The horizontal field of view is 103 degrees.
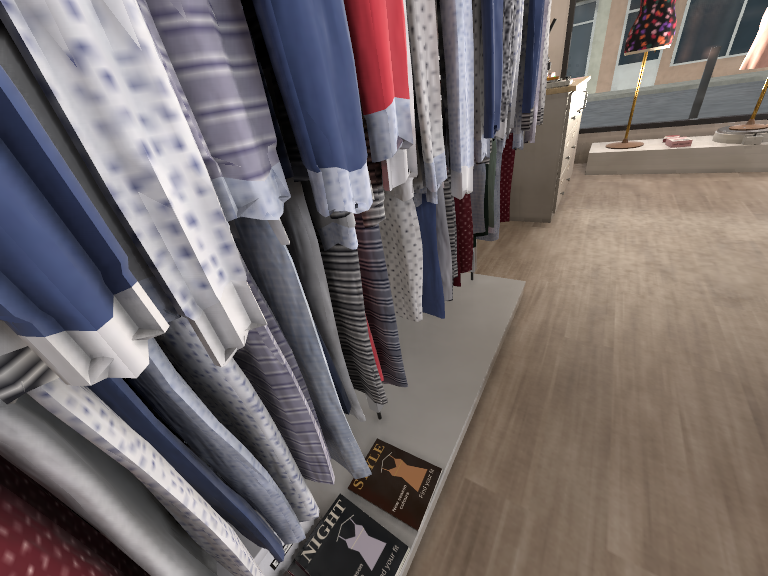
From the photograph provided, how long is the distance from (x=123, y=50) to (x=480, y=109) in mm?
703

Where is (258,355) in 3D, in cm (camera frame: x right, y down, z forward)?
(-15.7, 8.5, 38.3)

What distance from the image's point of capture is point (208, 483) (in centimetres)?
38.3

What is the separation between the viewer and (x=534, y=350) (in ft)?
4.35

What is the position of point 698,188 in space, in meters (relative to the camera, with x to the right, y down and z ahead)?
(2.570, -0.813, 2.497)

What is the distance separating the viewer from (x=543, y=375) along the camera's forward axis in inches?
47.71

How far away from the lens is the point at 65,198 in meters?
0.15

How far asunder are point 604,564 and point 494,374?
1.997ft

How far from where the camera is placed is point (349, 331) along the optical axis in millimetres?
562

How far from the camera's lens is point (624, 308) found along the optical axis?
4.785 feet

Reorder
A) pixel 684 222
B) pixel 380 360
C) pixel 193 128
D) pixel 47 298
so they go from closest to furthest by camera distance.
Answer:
pixel 47 298 → pixel 193 128 → pixel 380 360 → pixel 684 222

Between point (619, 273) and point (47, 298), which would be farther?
point (619, 273)

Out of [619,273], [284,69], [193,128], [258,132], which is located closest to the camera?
[193,128]

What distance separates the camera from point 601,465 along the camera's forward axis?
91.3 centimetres

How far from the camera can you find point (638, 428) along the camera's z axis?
98.6 cm

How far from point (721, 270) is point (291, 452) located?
2.21 meters

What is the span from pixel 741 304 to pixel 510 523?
147.6 centimetres

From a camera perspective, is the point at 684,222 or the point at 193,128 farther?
the point at 684,222

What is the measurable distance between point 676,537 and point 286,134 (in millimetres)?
1223

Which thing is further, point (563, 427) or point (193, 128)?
point (563, 427)

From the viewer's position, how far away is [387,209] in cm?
62.4

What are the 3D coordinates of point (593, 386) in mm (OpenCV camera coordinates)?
(780, 367, 1137)

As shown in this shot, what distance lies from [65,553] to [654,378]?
1.54 m
